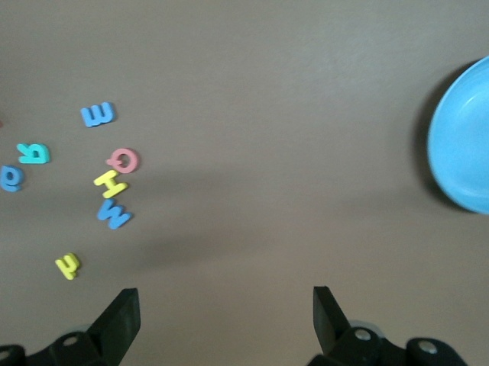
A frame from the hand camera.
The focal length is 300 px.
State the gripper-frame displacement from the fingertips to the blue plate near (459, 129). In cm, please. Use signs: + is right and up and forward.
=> [27.7, 10.4, 20.9]
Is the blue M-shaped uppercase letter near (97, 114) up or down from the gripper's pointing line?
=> up
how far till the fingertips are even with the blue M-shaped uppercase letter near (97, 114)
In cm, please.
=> 21.9
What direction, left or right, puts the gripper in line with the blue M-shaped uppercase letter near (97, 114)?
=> left
